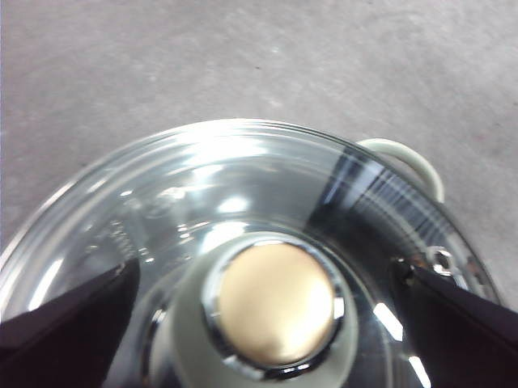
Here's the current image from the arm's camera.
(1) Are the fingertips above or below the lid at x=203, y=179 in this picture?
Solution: Below
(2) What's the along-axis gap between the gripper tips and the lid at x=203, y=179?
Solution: Around 9.8 centimeters
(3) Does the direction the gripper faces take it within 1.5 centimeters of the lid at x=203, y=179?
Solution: Nope
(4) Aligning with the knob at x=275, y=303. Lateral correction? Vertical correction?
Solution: Right by 0.4 centimeters, then down by 0.6 centimeters
